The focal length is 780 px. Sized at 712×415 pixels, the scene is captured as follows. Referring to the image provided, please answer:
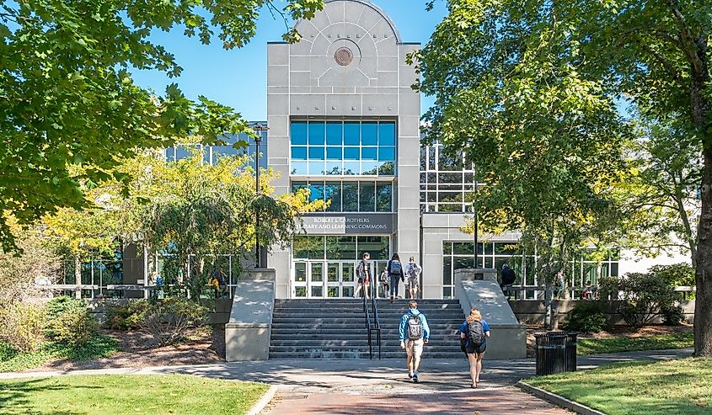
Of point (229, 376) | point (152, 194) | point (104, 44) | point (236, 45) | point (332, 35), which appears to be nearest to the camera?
point (104, 44)

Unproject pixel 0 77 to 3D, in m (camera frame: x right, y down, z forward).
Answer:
(-4.04, -1.48, 8.88)

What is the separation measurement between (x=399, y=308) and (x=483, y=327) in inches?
385

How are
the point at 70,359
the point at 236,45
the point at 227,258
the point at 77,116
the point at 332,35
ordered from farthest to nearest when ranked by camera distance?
the point at 332,35, the point at 227,258, the point at 70,359, the point at 236,45, the point at 77,116

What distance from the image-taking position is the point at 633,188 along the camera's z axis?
26.7 meters

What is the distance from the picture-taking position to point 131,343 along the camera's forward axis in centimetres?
2191

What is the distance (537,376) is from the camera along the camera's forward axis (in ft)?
49.2

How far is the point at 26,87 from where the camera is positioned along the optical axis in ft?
29.2

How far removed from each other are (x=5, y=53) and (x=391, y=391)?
351 inches

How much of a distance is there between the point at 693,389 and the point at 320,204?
2627 cm

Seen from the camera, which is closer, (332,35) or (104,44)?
(104,44)

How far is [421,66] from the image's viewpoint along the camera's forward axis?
72.9 feet

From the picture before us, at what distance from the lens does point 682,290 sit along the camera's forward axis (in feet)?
95.0

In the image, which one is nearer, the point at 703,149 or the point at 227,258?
the point at 703,149

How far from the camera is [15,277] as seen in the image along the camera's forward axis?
2100 cm

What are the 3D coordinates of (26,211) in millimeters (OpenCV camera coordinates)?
(-4833, 62, 11469)

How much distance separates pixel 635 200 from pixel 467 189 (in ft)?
73.2

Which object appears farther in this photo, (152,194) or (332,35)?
(332,35)

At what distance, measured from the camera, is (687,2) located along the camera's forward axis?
14195mm

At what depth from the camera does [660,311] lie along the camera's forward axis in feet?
88.3

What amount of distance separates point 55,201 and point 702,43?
1282 centimetres

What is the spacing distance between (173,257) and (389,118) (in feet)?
62.1

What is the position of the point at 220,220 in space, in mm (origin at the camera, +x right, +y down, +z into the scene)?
(-4138, 385, 23844)
